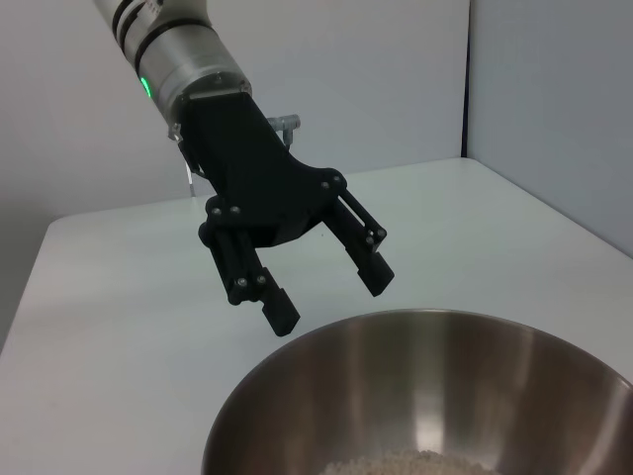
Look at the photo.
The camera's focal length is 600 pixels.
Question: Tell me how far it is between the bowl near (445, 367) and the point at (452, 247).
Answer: Roughly 27.3 centimeters

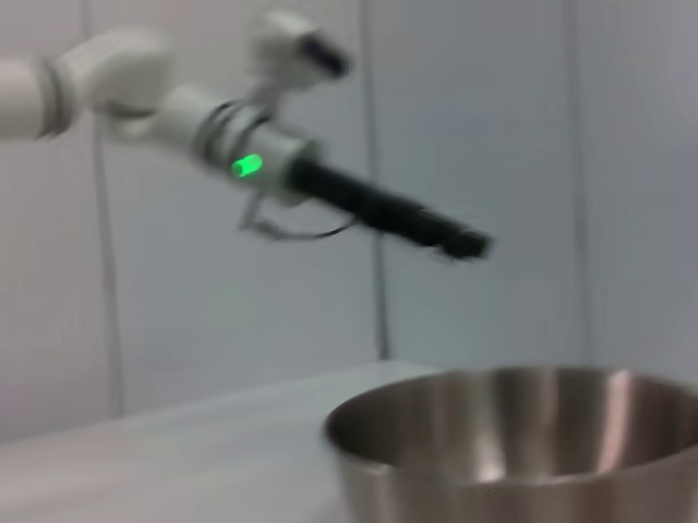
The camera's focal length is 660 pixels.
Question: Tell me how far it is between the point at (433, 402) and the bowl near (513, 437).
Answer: Roughly 5.9 centimeters

